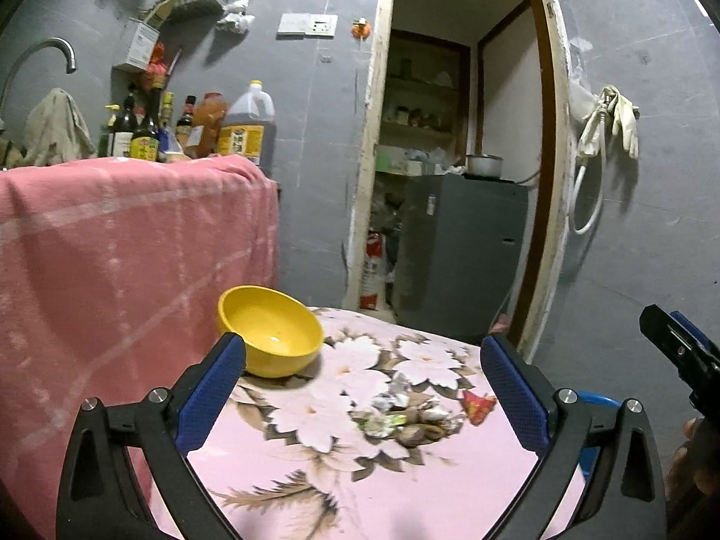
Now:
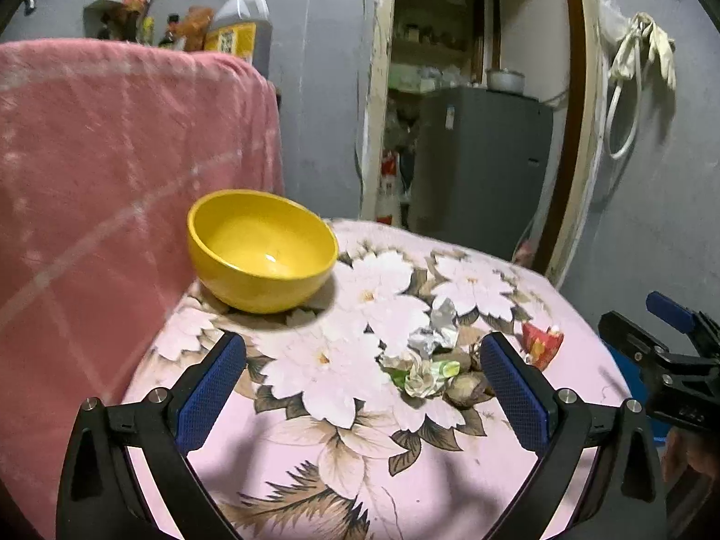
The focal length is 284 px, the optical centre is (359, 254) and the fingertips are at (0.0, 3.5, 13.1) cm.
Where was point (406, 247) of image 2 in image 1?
[377, 333]
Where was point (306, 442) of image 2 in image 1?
[298, 459]
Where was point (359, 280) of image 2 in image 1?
[338, 357]
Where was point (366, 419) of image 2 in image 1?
[339, 448]
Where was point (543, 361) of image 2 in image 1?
[477, 418]
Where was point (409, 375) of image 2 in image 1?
[367, 422]
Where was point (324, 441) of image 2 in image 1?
[310, 459]
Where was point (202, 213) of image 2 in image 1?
[227, 301]
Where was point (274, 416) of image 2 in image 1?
[277, 443]
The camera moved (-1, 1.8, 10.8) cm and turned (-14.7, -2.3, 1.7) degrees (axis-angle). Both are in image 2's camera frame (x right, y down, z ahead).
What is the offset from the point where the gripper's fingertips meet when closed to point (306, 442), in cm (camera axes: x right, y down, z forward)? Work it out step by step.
In image 1: (298, 459)
Lens distortion: too large to triangulate
Depth ≈ 14.0 cm
Right of the camera ≈ -3.2 cm
Down from the camera ≈ 11.2 cm
Offset = (right, down, depth) - fingertips = (-3.2, 11.2, 14.0) - (0.0, 3.5, 13.1) = (-3.2, 7.7, 0.9) cm
Between the fingers? no
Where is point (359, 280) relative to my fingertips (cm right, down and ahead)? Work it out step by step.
In image 1: (338, 357)
Lens distortion: small
With the camera's turn undone = (338, 357) rotated by (14.7, 2.3, -1.7) degrees = (352, 280)
Parallax in x = 352 - 359 = -7 px, too small to triangulate
Depth ≈ 29.9 cm
Right of the camera = (x - centre x) × depth / focal length = (359 - 359) × 29.9 / 284 = 0.0 cm
Down from the camera = (y - centre y) × depth / focal length = (280 - 254) × 29.9 / 284 = 2.7 cm
Offset = (right, down, depth) - fingertips = (0.0, 2.7, 29.9) - (0.0, 3.5, 13.1) = (0.0, -0.8, 16.8) cm
Between the fingers? no
